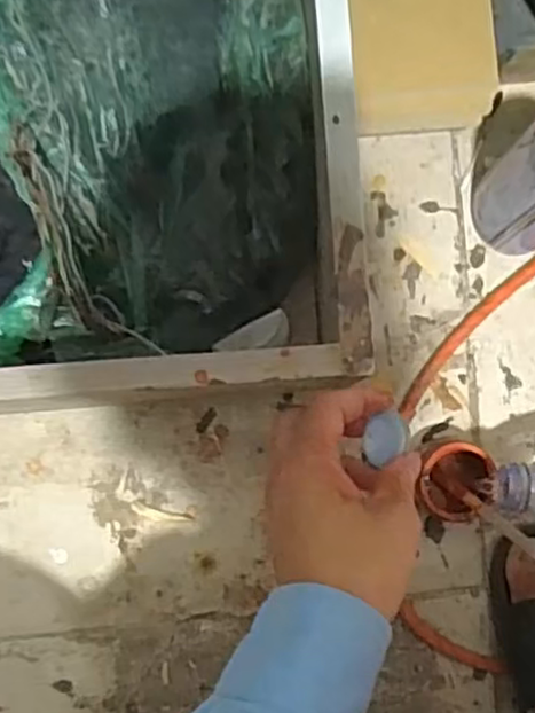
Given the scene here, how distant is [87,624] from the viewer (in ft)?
1.836

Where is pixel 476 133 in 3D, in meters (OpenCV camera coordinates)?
(0.150, -0.154, 0.585)

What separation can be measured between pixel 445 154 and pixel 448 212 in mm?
41

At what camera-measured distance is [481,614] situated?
56.1 cm

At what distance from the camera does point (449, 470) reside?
1.796 feet

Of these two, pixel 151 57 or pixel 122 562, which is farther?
pixel 122 562

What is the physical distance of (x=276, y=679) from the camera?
30.7 centimetres

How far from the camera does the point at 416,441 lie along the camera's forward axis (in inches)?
22.42

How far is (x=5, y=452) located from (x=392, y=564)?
12.82 inches

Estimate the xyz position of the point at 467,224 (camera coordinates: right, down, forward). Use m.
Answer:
(0.146, -0.093, 0.584)

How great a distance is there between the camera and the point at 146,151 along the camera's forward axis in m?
0.509

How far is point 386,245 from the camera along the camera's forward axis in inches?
22.85

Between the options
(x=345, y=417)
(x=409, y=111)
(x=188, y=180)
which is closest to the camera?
(x=345, y=417)

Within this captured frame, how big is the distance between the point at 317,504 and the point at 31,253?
0.279 meters

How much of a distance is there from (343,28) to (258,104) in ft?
0.232

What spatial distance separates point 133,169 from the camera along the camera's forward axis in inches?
20.14

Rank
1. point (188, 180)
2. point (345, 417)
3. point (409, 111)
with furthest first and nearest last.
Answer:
point (409, 111) > point (188, 180) > point (345, 417)

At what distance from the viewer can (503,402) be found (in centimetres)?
57.5

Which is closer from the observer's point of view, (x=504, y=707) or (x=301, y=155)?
(x=301, y=155)

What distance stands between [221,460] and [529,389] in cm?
23.2

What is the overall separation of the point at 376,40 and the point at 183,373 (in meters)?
0.252

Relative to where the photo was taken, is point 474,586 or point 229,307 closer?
point 229,307

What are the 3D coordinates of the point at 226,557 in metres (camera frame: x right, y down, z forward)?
(-0.029, 0.146, 0.563)
